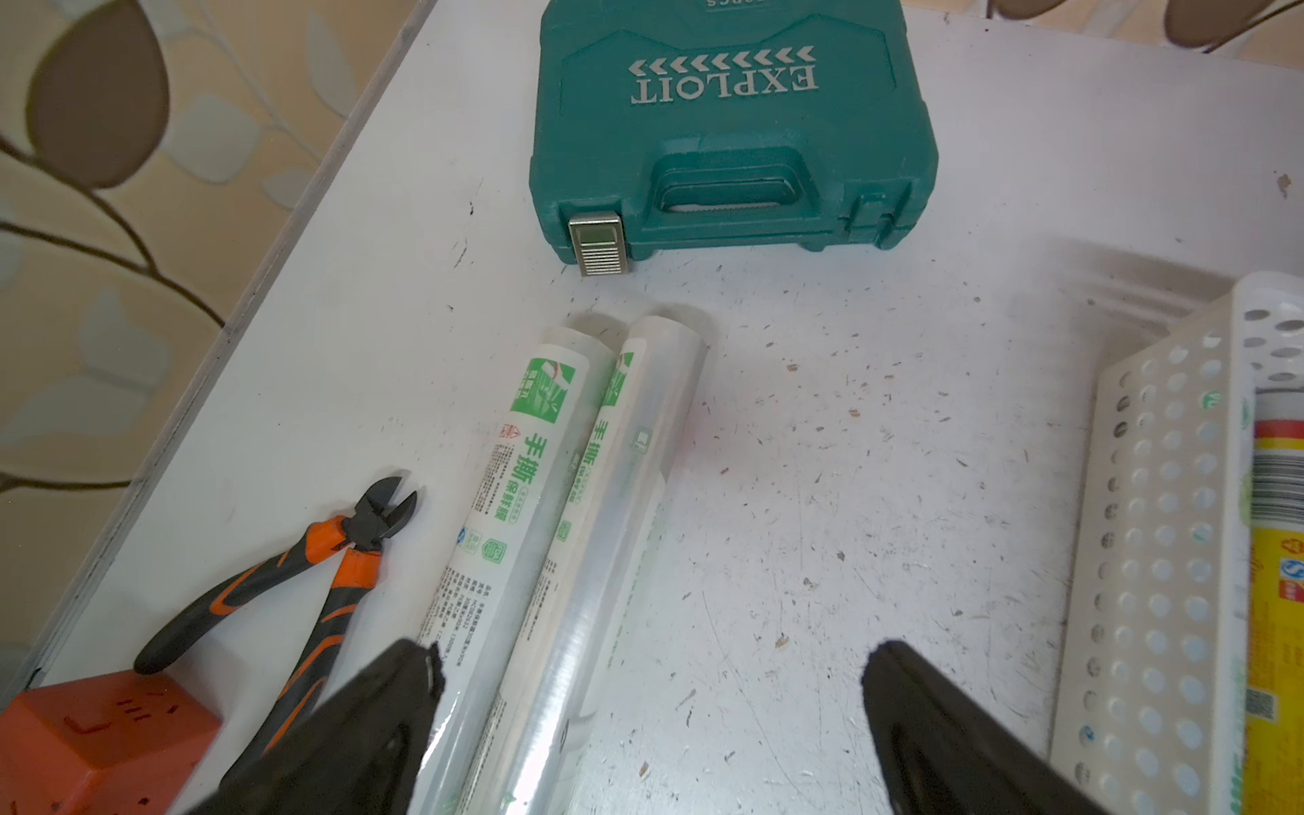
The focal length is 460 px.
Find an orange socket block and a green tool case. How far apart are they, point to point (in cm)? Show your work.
Orange socket block: at (124, 711), depth: about 22.4 cm
Green tool case: at (731, 123), depth: about 27.7 cm
Difference in the image plane: about 43.2 cm
Depth difference = 27.7 - 22.4 = 5.3 cm
Straight-line distance = sqrt(difference in the image plane^2 + depth difference^2) = sqrt(43.2^2 + 5.3^2) = 43.5 cm
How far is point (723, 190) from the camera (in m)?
0.294
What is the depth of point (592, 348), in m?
0.251
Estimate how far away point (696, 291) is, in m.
0.309
